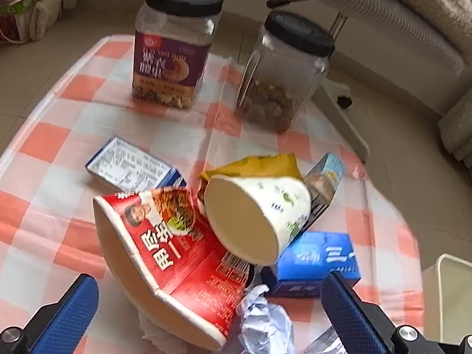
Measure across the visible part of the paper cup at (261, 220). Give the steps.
Real span ≈ 8.7 cm
Endpoints: (207, 219), (305, 221)
Span in pixels = √((305 - 207)² + (221 - 219)²) = 98 px
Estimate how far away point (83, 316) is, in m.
0.092
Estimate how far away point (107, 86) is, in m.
0.387
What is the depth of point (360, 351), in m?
0.071
